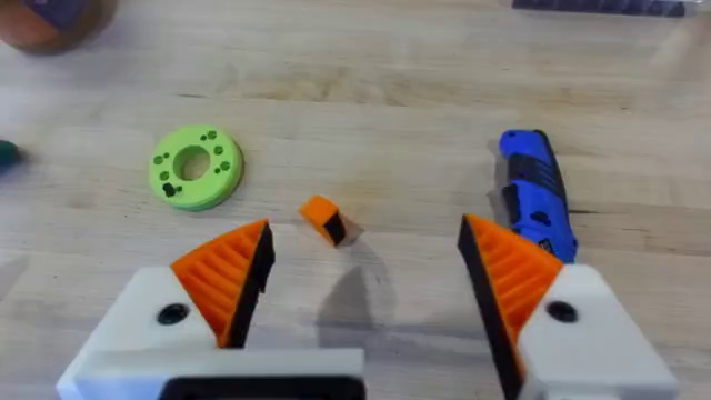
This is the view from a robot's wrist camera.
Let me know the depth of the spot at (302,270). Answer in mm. 381 mm.
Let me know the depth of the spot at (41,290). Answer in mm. 387 mm.
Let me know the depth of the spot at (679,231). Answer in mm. 375 mm.
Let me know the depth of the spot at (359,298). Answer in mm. 371 mm.
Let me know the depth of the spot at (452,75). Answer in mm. 439 mm.
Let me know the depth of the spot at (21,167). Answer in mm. 430 mm.
